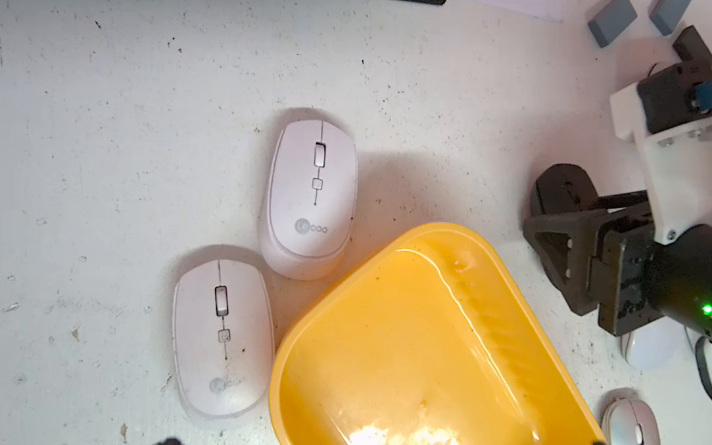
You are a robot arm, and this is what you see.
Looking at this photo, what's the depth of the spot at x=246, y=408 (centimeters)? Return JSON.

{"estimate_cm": 26.9}

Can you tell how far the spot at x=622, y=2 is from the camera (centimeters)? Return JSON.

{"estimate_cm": 38.1}

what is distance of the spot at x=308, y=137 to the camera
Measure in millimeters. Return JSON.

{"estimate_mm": 292}

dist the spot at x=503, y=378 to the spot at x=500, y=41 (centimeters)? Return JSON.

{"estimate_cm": 25.6}

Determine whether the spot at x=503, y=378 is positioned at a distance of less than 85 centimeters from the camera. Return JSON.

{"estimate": true}

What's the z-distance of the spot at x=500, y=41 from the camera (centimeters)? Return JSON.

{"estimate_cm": 35.4}

